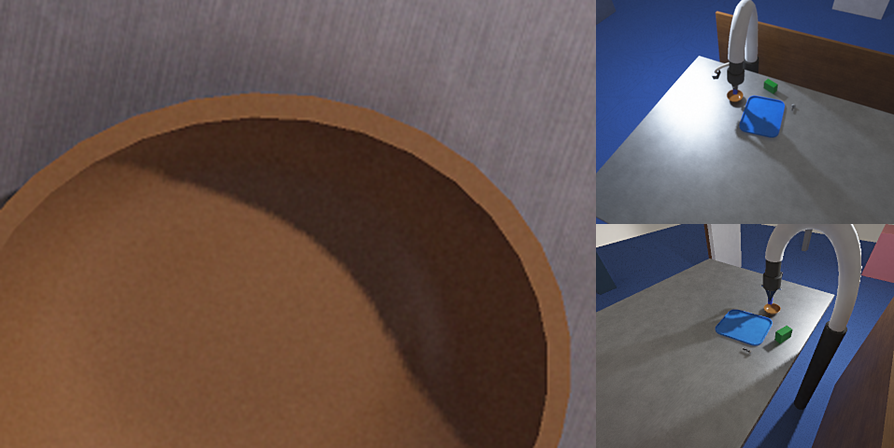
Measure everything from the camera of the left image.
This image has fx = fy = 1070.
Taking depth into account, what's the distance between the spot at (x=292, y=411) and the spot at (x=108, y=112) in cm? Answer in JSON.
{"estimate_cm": 5.3}
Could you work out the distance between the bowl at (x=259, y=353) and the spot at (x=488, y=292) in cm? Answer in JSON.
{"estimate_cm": 3.4}
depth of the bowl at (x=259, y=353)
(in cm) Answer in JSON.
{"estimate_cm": 16.0}
